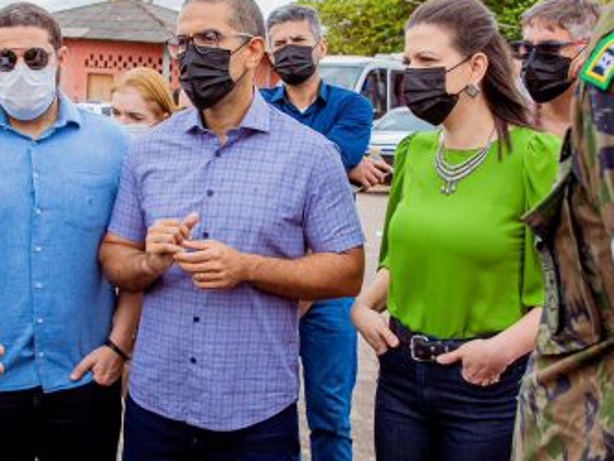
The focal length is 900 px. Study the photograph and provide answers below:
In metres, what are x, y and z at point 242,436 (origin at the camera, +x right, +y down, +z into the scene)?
(-0.19, 0.61, 2.65)

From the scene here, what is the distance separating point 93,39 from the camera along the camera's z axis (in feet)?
108

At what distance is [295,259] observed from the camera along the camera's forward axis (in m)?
2.76

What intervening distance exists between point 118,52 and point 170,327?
105ft

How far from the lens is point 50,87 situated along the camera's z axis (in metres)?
2.95

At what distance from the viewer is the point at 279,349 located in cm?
273

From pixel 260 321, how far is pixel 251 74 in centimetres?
81

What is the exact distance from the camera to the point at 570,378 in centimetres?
130

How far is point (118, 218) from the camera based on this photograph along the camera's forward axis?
9.43ft

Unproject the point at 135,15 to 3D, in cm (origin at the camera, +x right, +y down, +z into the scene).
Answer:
(-664, -830, 3447)

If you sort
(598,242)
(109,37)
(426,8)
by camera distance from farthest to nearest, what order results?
(109,37)
(426,8)
(598,242)

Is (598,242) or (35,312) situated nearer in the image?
(598,242)

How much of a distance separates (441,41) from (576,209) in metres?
1.72

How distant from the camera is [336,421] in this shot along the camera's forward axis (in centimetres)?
378

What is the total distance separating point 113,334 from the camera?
2.96 meters

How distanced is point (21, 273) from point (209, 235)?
2.06ft

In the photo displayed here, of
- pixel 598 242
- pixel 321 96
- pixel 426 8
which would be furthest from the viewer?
pixel 321 96

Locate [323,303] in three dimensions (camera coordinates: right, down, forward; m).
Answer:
(0.07, 0.31, 3.86)

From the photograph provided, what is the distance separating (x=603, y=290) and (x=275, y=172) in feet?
5.26

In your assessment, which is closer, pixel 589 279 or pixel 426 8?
pixel 589 279

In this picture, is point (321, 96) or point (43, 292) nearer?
point (43, 292)

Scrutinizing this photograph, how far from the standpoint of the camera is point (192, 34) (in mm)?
2900

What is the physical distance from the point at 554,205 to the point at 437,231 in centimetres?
138
